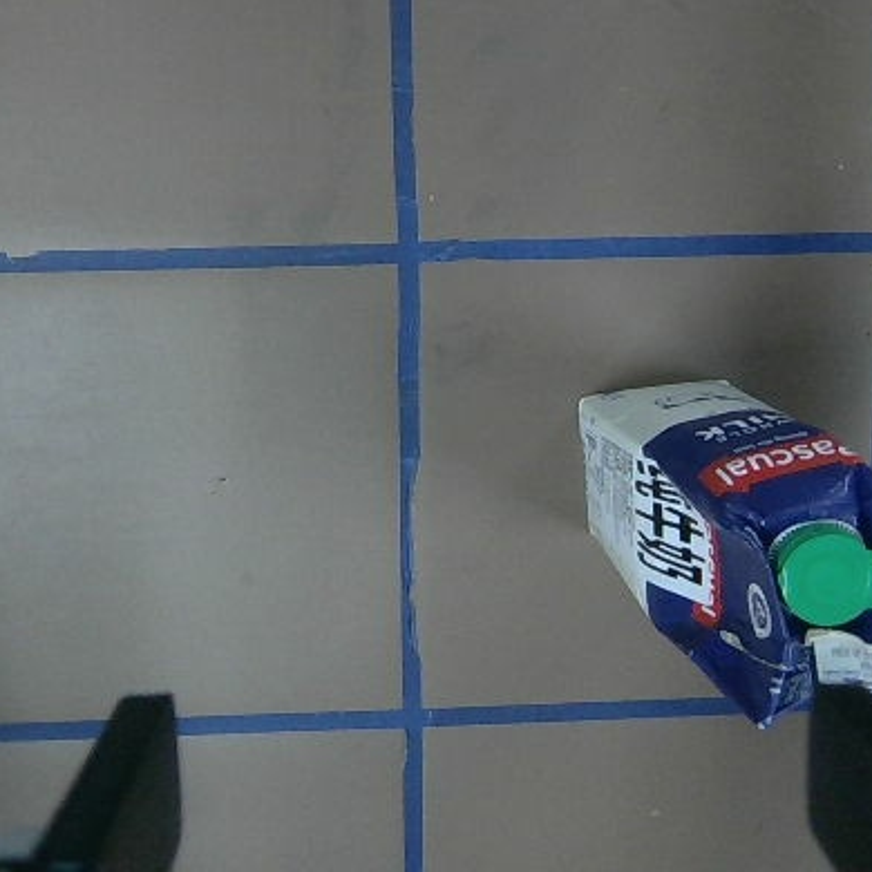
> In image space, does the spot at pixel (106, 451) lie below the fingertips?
No
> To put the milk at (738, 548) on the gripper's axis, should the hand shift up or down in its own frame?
Down
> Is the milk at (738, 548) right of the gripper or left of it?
Right
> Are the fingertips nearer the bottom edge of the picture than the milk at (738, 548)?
Yes
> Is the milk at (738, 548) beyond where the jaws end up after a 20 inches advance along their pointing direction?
No
